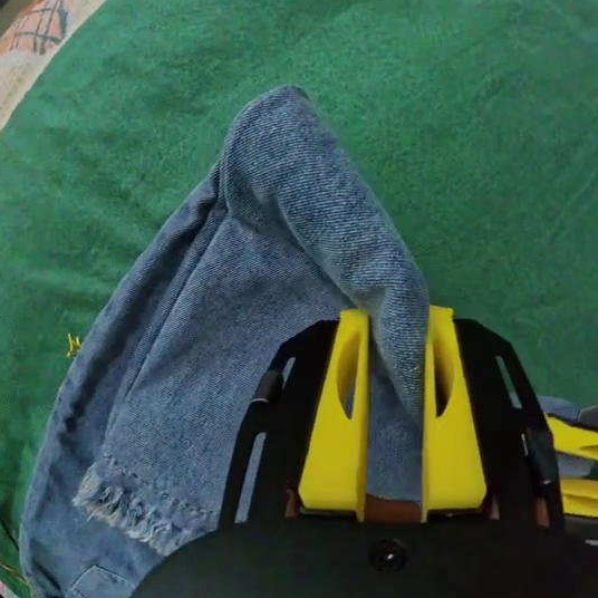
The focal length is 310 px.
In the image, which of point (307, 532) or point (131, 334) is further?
point (131, 334)

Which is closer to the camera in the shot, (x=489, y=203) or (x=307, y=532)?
(x=307, y=532)

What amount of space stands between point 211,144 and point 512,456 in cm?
17.5

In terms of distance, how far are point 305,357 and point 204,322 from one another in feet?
0.238

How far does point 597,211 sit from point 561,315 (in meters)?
0.076

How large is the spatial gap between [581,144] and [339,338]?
19.8 centimetres

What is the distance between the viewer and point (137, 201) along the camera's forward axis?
0.506 feet

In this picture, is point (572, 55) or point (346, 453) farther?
point (572, 55)

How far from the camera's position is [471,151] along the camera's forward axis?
139 millimetres

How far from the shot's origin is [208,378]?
15.8 centimetres

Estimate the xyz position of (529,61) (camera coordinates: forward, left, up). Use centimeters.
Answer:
(12.9, -13.0, 15.7)

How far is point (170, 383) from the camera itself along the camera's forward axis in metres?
0.161

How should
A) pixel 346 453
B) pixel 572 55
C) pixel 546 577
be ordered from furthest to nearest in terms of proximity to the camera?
pixel 572 55
pixel 346 453
pixel 546 577

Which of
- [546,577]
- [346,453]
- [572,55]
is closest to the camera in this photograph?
[546,577]

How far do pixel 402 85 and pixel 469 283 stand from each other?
0.369 feet

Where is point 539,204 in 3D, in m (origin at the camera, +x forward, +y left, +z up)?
(0.137, -0.131, 0.057)

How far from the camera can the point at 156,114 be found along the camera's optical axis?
0.491 feet

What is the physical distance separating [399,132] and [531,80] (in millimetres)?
102

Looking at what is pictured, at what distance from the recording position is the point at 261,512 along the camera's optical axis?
0.200 ft

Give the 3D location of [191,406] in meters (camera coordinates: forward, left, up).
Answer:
(0.160, 0.059, -0.054)

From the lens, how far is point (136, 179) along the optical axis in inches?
6.04

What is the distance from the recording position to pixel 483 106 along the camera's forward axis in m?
0.136

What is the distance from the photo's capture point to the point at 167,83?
0.483 feet
